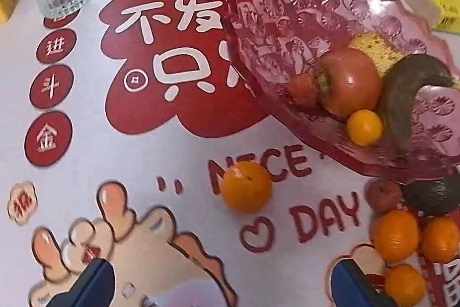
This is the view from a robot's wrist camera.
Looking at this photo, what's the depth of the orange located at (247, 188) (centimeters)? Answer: 23
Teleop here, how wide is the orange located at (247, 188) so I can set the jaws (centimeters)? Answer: 4
